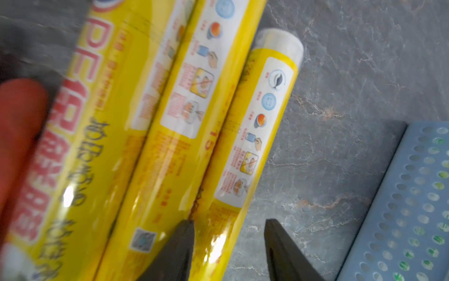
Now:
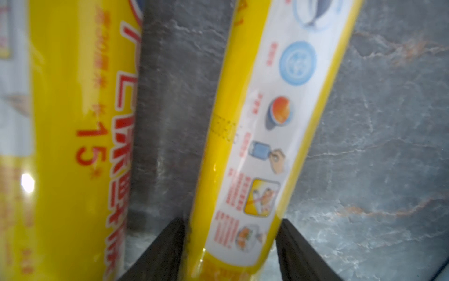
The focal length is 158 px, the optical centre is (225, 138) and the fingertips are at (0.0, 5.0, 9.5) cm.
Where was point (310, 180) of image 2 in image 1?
[283, 180]
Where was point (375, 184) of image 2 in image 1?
[314, 185]
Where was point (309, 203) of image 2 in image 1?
[281, 196]
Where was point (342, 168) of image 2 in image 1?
[299, 174]
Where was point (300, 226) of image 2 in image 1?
[276, 212]
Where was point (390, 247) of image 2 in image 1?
[323, 231]
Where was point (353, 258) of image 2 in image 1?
[303, 239]
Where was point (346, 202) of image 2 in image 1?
[300, 196]
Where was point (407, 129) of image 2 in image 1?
[328, 154]
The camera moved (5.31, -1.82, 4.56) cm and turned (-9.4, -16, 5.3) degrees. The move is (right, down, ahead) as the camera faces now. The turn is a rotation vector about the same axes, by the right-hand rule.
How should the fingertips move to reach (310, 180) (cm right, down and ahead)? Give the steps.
Match in image 1: (283, 180)
Lens distortion: small
Without the rotation = (283, 180) rotated by (9.4, 16, -5.3) degrees = (341, 149)
Disparity in x = 341 − 310 = 31 px
Pixels from centre = 341 − 225 = 116 px
Depth = (focal length × move right − pixels from centre × move ahead) / disparity = (158 × 5.31 − 116 × 4.56) / 31 = (838.98 − 528.96) / 31 = 310.02 / 31 = 10.0 cm
Right of the camera ≈ 5.4 cm
Down from the camera ≈ 2.5 cm
Offset = (right, down, depth) − fingertips = (5.4, 2.5, 10.0) − (0.0, 5.0, 9.5) = (5.4, -2.5, 0.5) cm
If I closed now, would that point be between the fingertips? no
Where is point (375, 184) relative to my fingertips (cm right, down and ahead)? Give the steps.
Match in image 1: (314, 185)
Lens distortion: small
Without the rotation = (314, 185) rotated by (9.4, 16, -5.3) degrees = (384, 153)
Disparity in y = 153 − 184 = -31 px
Pixels from centre = 153 − 138 = 15 px
Depth = (focal length × move down − pixels from centre × move ahead) / disparity = (158 × (-1.82) − 15 × 4.56) / (-31) = (-287.56 − 68.4) / (-31) = -355.96 / (-31) = 11.5 cm
Right of the camera ≈ 11.0 cm
Down from the camera ≈ 3.1 cm
Offset = (right, down, depth) − fingertips = (11.0, 3.1, 11.5) − (0.0, 5.0, 9.5) = (11.0, -1.9, 2.0) cm
If I closed now, would that point be between the fingertips? no
